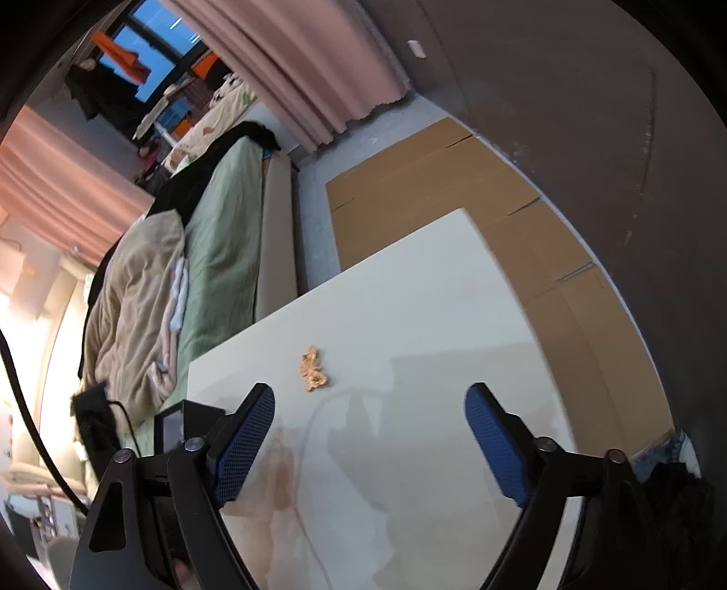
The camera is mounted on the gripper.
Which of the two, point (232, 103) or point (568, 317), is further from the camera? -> Point (232, 103)
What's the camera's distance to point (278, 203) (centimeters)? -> 98.8 centimetres
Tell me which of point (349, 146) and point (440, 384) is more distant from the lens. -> Point (349, 146)
